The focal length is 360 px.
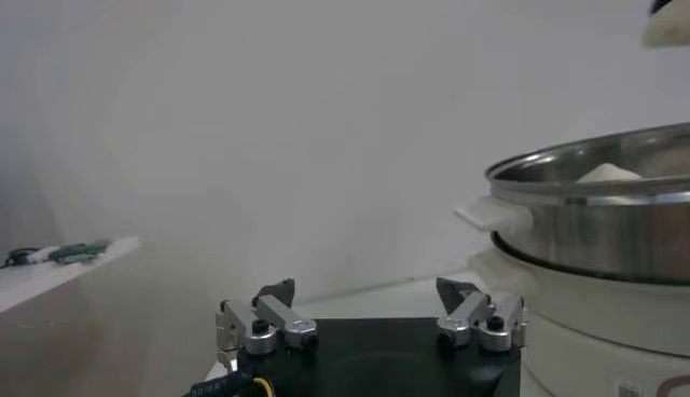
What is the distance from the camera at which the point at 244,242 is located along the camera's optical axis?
0.685m

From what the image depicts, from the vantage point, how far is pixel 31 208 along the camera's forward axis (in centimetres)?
67.7

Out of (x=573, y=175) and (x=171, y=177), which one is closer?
(x=573, y=175)

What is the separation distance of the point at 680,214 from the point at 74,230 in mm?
871

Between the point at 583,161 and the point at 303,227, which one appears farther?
the point at 303,227

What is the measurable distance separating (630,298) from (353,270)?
0.484 metres

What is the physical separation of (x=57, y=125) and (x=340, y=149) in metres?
0.519

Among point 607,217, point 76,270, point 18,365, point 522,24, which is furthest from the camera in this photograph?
point 18,365

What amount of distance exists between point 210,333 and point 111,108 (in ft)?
1.545

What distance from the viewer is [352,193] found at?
66.2 centimetres

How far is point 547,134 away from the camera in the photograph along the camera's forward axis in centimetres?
63.3

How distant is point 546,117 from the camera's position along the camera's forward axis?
628mm

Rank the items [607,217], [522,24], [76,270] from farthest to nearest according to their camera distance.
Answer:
[522,24], [76,270], [607,217]

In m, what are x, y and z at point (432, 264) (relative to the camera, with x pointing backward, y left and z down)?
(-0.687, -0.169, 0.116)

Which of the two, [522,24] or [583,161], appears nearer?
[583,161]

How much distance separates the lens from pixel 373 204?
2.184ft

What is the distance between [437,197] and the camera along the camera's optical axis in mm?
661

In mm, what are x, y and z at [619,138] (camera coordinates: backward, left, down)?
(-449, -350, -84)

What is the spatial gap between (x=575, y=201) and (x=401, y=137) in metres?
0.403

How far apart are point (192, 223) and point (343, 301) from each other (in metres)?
0.323

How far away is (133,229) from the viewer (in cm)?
68.3

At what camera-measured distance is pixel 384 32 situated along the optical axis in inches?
23.88

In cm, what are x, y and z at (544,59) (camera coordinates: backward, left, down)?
(-61.0, -34.6, -24.9)
